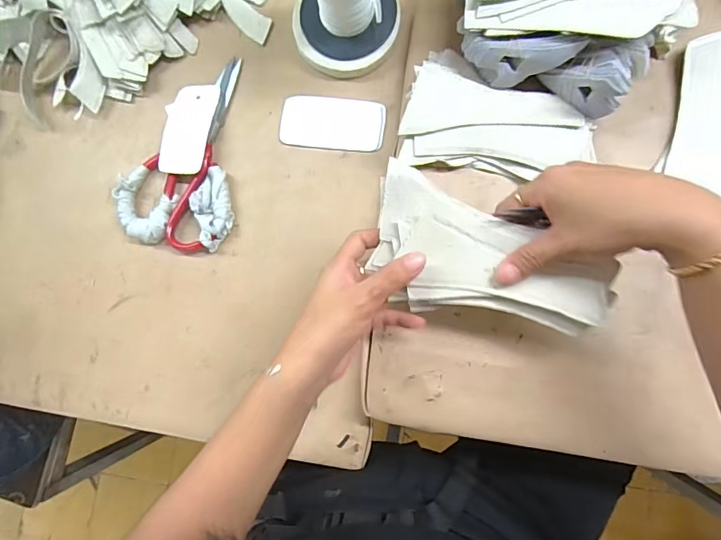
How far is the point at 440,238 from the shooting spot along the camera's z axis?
32.9cm

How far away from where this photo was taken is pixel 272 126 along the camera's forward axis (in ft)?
1.544

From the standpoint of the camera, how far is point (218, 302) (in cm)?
45.2

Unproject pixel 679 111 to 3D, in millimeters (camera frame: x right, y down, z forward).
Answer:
(285, -142, 405)

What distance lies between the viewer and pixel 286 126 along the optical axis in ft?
1.522

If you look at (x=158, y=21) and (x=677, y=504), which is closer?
(x=158, y=21)

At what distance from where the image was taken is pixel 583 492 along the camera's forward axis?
1.717 ft

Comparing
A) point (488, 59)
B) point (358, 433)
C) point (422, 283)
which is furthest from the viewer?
point (358, 433)

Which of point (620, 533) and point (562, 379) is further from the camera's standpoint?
point (620, 533)

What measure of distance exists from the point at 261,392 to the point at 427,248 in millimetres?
158

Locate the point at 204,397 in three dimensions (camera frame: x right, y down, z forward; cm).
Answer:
(-16.0, 13.0, 44.5)

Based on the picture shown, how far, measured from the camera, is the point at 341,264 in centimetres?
33.8

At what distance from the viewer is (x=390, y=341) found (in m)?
0.405

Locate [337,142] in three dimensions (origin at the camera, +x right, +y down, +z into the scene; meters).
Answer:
(-0.025, -0.134, 0.462)

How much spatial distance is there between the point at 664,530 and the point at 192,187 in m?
1.267

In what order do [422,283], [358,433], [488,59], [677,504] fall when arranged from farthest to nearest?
[677,504] > [358,433] > [488,59] > [422,283]

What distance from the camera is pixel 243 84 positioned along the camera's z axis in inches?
18.60

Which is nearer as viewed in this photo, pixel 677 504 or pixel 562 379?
pixel 562 379

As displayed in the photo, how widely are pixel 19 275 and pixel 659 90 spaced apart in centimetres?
65.9

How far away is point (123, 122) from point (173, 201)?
115 mm

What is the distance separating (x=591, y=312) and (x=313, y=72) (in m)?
0.360

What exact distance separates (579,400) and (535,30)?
314 millimetres

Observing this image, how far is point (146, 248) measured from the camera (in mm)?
460
